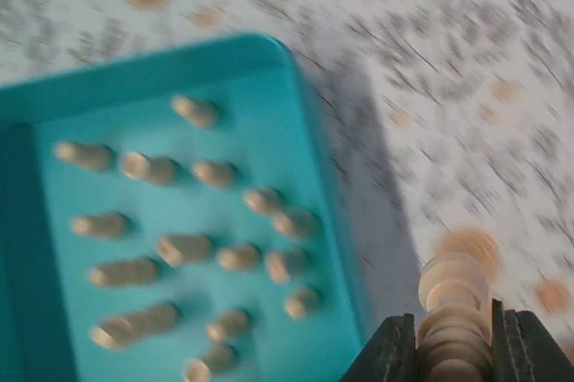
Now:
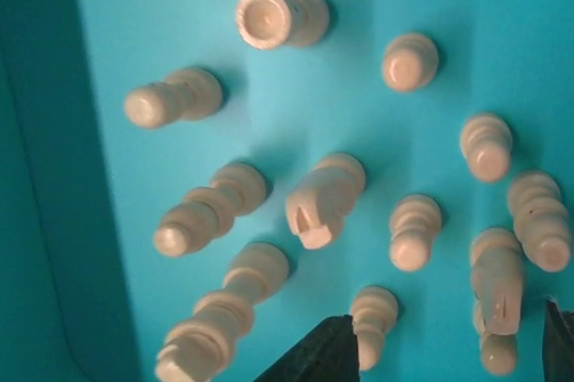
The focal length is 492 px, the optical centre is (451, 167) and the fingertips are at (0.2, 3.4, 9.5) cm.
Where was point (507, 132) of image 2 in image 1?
[273, 192]
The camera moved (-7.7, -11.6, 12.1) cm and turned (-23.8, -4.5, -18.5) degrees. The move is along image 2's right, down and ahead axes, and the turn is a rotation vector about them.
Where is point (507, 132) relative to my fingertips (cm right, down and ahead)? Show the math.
In image 1: (273, 192)
Lens distortion: small
Without the rotation = (273, 192) rotated by (23.8, 4.5, 18.5) degrees = (337, -73)
Disparity in y = -73 - 132 = -205 px
Pixels from centre = -73 - 167 = -240 px
Depth = (focal length * move down - pixels from centre * move ahead) / disparity = (492 * (-11.6) - (-240) * 12.1) / (-205) = (-5707.2 - (-2904)) / (-205) = -2803.2 / (-205) = 13.7 cm
Right of the camera = (x - centre x) * depth / focal length = (507 - 451) * 13.7 / 492 = 1.6 cm
Down from the camera = (y - centre y) * depth / focal length = (132 - 167) * 13.7 / 492 = -1.0 cm
From the fingertips = (right, down, depth) - fingertips = (1.6, -1.0, 13.7) - (0.2, 3.4, 9.5) = (1.4, -4.4, 4.2) cm
Would closing now pinch that exact spot? no
